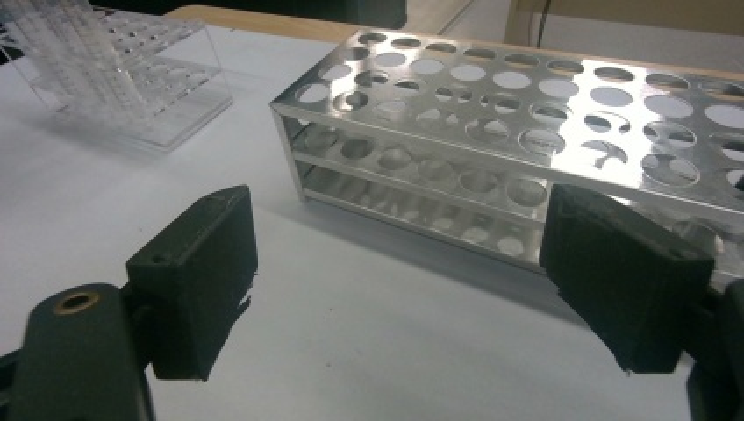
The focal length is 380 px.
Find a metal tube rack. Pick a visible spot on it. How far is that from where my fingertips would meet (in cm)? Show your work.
Where the fingertips would meet: at (401, 232), depth: about 11.2 cm
Metal tube rack: at (441, 123), depth: about 17.5 cm
Ahead = object depth - fingertip depth = 17.5 - 11.2 = 6.3 cm
Right of the fingertips: about 2.3 cm
Down from the fingertips: about -4.6 cm
Total distance = sqrt(ahead^2 + right^2 + down^2) = sqrt(6.3^2 + 2.3^2 + (-4.6)^2) = 8.1 cm
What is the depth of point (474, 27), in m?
2.105
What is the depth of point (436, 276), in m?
0.207
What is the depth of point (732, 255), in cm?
13.8
